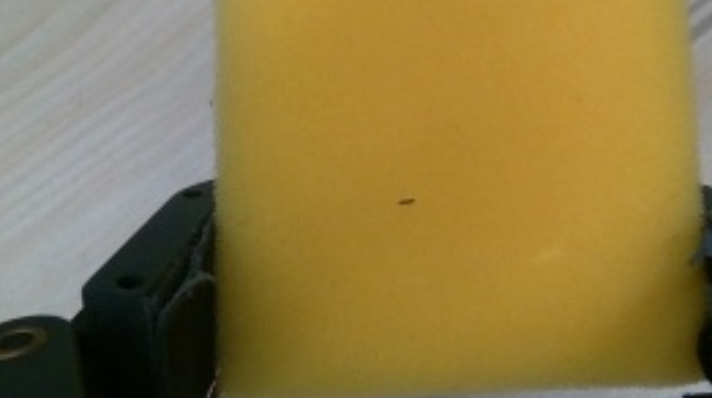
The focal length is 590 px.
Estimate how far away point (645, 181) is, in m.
0.080
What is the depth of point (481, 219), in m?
0.079
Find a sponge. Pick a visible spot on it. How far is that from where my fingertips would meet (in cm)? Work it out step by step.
Where the fingertips would meet: pixel (448, 224), depth: about 11.4 cm
Sponge: pixel (459, 224), depth: about 7.9 cm
Forward = object depth - fingertip depth = 7.9 - 11.4 = -3.5 cm
Right of the fingertips: about -0.1 cm
Down from the fingertips: about -0.2 cm
Straight-line distance = sqrt(forward^2 + right^2 + down^2) = sqrt((-3.5)^2 + (-0.1)^2 + (-0.2)^2) = 3.5 cm
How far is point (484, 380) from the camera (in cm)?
7.8
